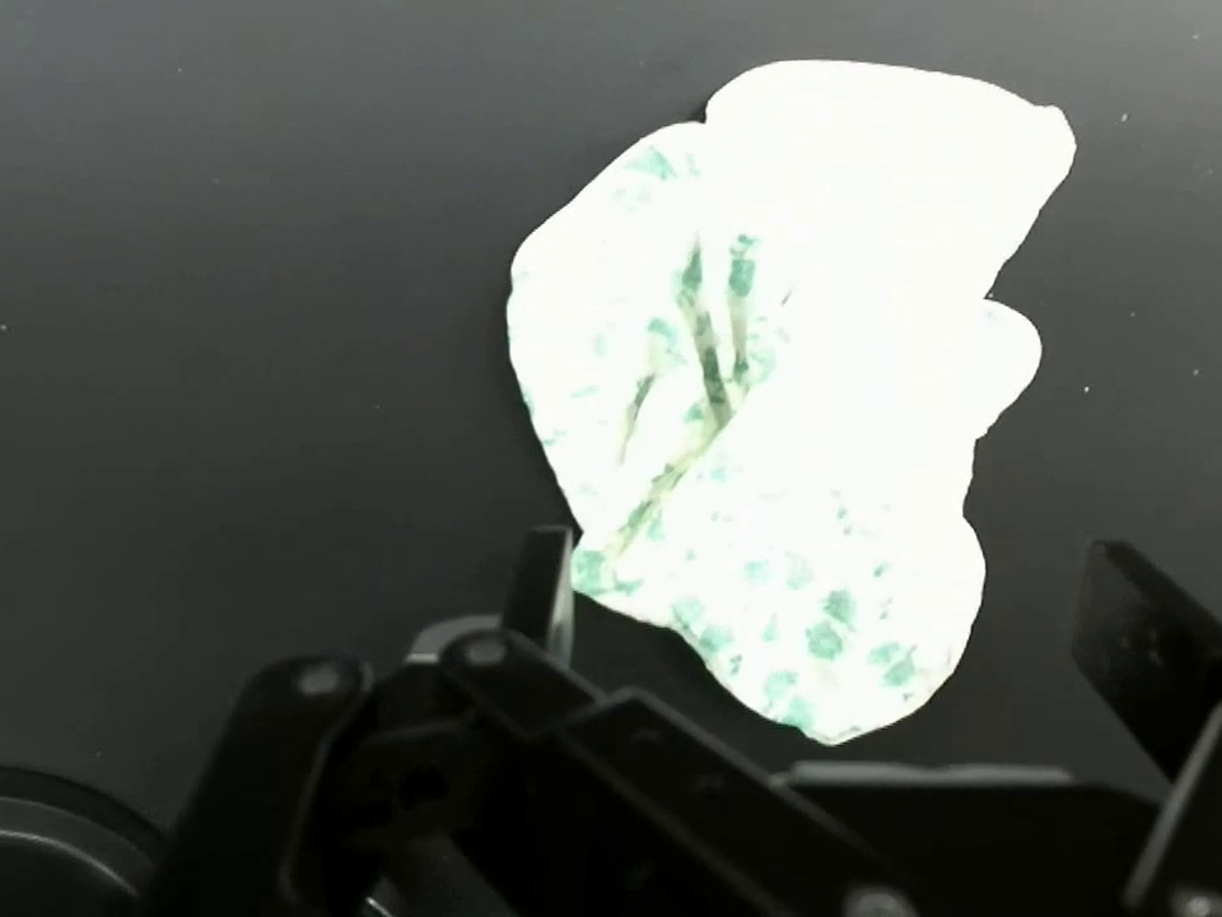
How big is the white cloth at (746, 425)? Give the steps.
Actual size ~ 18.7 cm
Opposite edges: (692, 647), (837, 61)
Apparent size = sqrt((837 - 692)**2 + (647 - 61)**2) = 604 px
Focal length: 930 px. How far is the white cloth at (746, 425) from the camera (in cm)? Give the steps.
Depth = focal length * actual size / apparent size = 930 * 18.7 / 604 = 28.8 cm
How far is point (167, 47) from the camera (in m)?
0.256
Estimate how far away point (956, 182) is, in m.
0.294
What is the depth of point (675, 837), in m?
0.079
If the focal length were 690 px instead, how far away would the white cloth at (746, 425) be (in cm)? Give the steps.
Depth = focal length * actual size / apparent size = 690 * 18.7 / 604 = 21.4 cm
